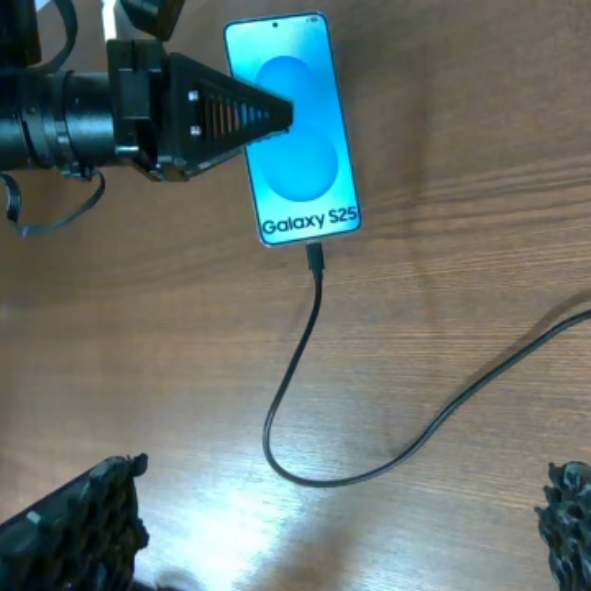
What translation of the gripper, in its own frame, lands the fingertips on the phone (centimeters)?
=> Roughly 4.0 cm to the left, 7.4 cm up and 31.0 cm forward.
